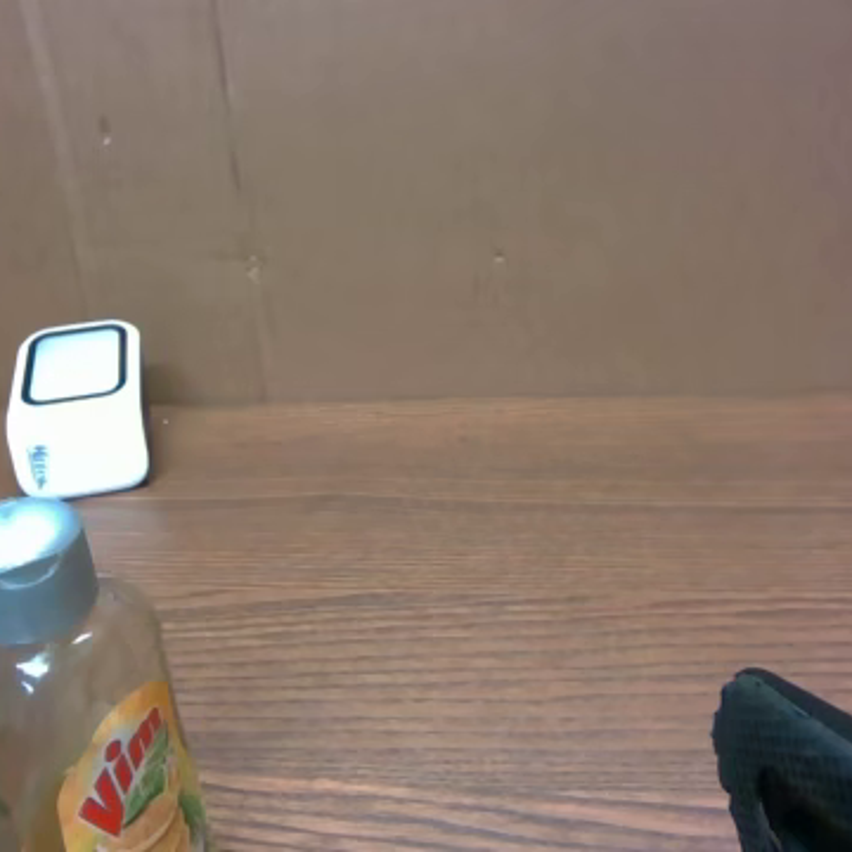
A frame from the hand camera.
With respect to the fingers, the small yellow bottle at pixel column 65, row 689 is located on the left.
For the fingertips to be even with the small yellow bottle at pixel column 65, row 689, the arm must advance 7.1 centimetres.
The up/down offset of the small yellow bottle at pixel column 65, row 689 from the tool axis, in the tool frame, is 6.7 centimetres down.
